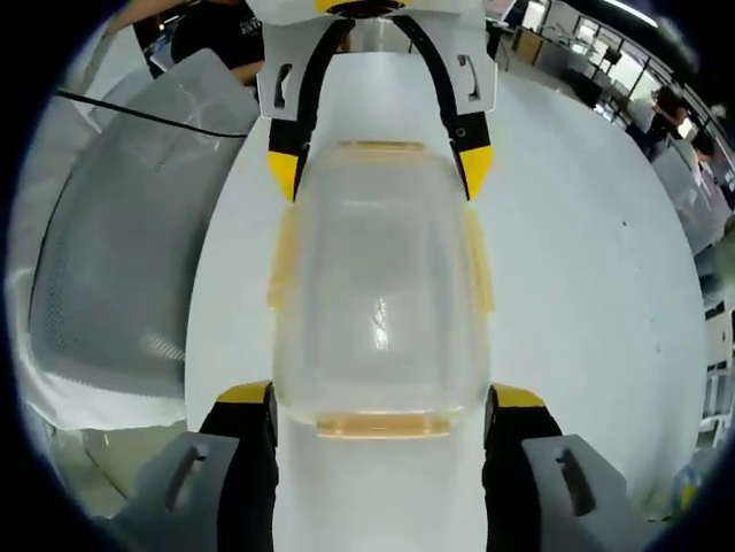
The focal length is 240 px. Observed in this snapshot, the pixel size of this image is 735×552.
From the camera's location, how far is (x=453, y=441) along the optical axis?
0.508 ft

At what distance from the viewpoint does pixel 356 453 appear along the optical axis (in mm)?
152

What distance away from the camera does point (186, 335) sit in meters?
0.182

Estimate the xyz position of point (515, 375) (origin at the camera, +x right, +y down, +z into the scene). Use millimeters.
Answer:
(117, 81, 172)

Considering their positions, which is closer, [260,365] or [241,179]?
[260,365]

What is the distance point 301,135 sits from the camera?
11.8 cm

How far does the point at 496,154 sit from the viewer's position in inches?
10.21

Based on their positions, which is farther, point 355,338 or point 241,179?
point 241,179

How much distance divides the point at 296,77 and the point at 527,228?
0.247 metres

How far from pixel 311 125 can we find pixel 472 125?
0.091m

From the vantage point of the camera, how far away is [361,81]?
32.8 cm

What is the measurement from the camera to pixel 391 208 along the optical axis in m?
0.192

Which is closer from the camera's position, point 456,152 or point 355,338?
point 456,152

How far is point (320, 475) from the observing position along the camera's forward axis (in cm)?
14.4

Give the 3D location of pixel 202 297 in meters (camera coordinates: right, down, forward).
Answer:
(-0.171, 0.017, 0.194)

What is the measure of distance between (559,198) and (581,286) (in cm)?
12.3

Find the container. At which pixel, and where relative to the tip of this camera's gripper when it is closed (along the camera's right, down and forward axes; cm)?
[379,288], offset (-0.9, -4.9, 5.0)

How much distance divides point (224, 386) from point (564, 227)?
1.298 feet
